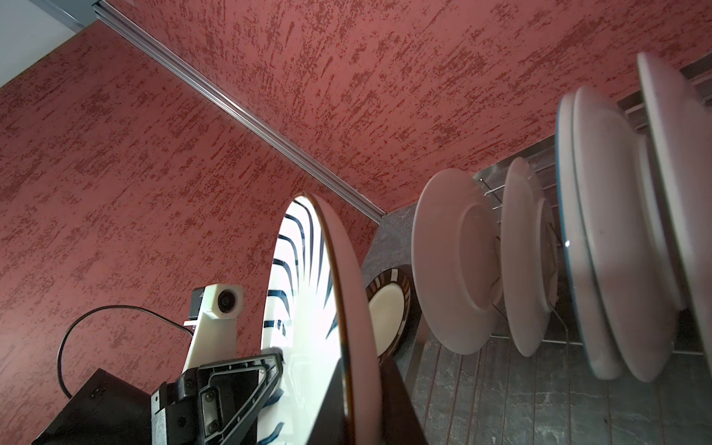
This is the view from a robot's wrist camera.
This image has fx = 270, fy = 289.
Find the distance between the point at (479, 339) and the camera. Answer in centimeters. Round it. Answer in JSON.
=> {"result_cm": 30}
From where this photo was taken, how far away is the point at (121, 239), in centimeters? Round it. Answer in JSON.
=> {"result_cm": 67}
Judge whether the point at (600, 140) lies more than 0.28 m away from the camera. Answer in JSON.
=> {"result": false}
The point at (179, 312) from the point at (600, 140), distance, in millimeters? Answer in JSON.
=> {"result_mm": 827}
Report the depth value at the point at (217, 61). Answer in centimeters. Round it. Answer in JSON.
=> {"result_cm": 70}
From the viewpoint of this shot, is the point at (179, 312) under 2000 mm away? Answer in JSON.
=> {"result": true}
